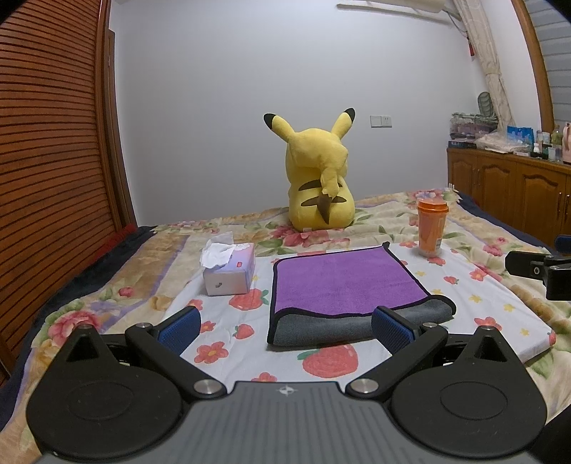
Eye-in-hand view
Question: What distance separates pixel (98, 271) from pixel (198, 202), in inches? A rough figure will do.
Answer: Around 52 inches.

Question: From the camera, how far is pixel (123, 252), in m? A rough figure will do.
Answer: Around 0.77 meters.

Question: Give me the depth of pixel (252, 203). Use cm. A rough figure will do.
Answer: Around 190 centimeters.

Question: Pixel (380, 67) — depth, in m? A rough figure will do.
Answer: Around 1.56 meters.

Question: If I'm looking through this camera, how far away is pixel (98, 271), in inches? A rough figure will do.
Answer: Around 25 inches.

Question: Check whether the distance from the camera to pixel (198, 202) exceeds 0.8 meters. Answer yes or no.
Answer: Yes.

